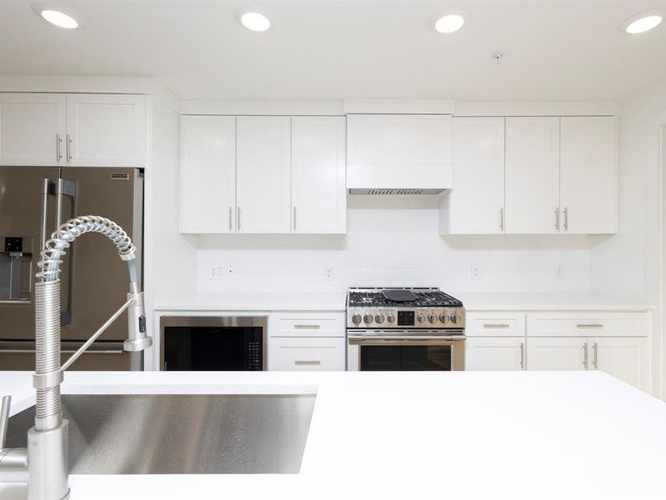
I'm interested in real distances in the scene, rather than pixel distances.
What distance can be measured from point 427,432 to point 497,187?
2325mm

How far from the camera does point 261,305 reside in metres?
2.38

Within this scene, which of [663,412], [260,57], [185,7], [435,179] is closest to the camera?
[663,412]

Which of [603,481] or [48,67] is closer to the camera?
[603,481]

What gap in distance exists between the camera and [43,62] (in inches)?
86.8

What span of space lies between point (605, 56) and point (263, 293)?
276 cm

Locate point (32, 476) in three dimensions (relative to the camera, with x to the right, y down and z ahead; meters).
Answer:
(-0.44, 0.33, 0.54)

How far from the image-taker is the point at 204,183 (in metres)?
2.74

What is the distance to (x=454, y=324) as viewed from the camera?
2.27m

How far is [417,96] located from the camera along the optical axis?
2524 millimetres

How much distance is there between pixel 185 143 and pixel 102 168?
62 cm

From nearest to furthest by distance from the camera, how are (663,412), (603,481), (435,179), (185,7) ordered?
(603,481) → (663,412) → (185,7) → (435,179)

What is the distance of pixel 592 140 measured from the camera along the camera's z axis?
2.59 meters

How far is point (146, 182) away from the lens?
2.35 meters

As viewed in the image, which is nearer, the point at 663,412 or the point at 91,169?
the point at 663,412

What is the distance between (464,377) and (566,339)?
1.68m

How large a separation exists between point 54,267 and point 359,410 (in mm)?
693

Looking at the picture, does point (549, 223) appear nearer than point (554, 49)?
No

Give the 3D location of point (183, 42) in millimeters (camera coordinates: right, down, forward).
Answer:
(-801, -1121, 1936)

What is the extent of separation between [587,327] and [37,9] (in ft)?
11.6

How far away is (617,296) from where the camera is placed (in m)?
2.57

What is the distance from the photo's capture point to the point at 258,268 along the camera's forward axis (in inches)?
120

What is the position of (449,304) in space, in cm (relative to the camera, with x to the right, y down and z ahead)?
(77, 36, 229)
